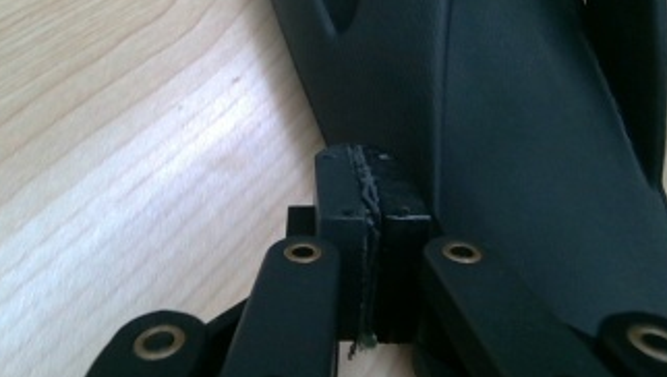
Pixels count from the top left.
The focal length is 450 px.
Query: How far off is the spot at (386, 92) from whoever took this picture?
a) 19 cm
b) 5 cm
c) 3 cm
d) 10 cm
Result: d
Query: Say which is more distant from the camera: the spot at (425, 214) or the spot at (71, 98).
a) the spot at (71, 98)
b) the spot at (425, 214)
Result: a
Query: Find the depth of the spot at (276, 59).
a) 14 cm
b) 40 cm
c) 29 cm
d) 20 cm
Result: a
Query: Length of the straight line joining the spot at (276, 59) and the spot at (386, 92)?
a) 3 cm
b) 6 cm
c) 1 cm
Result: b
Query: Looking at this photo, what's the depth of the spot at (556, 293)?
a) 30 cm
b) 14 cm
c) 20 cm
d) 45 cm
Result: b
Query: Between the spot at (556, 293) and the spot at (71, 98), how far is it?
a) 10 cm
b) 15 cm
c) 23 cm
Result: b
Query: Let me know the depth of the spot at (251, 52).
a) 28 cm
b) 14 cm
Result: b
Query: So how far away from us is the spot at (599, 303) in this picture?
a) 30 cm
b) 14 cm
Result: b
